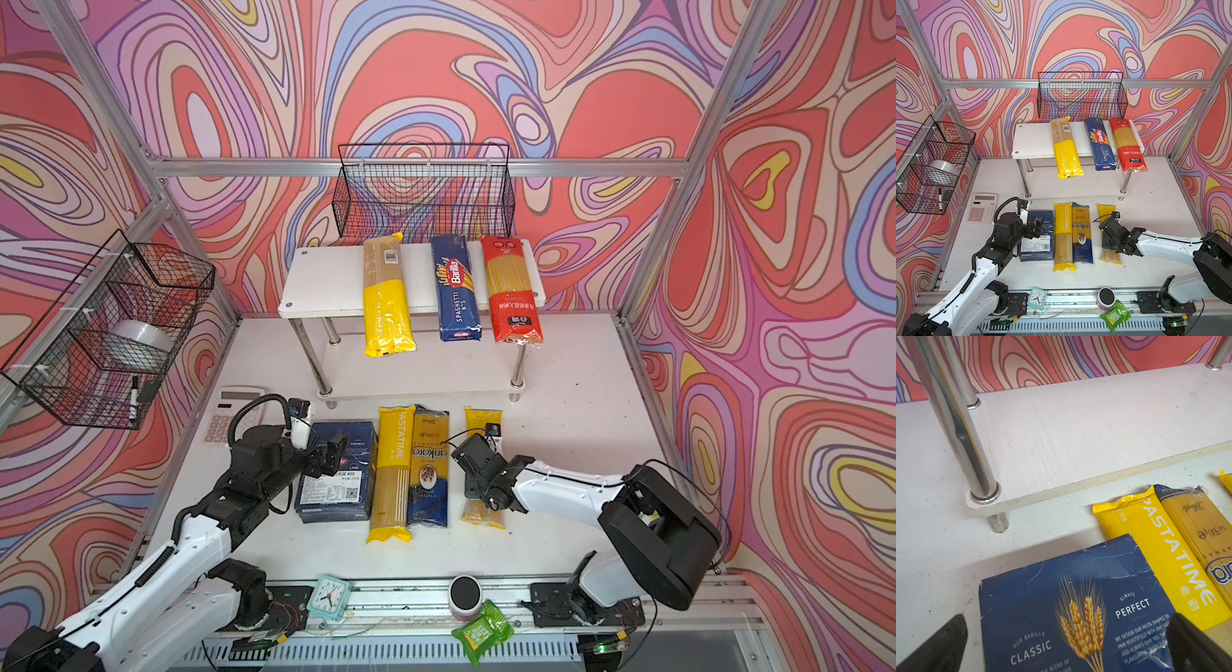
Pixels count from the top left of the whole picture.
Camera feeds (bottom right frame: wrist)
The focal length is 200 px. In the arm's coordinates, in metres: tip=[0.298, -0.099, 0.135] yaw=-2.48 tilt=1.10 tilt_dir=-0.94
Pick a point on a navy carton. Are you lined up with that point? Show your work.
Navy carton: at (1057, 600)
Where the gripper would land if lowered vertically: (1060, 643)
Error right in the image ≈ -0.003 m
Error up in the image ≈ 0.026 m
Image right, in the arm's axes = (cos(yaw), sin(yaw)) = (cos(-2.48), sin(-2.48)) = (-0.789, -0.614)
Image up, in the arm's axes = (-sin(yaw), cos(yaw)) = (0.614, -0.789)
Move = error right · image right + error up · image up = -0.003 · (-0.789, -0.614) + 0.026 · (0.614, -0.789) = (0.018, -0.019) m
Goal = tip + move = (0.298, -0.099) + (0.018, -0.019) = (0.316, -0.118) m
Length of the move = √(0.018² + (-0.019)²) = 0.026 m
Lined up (within 0.02 m)? 0.026 ≥ 0.02, so no
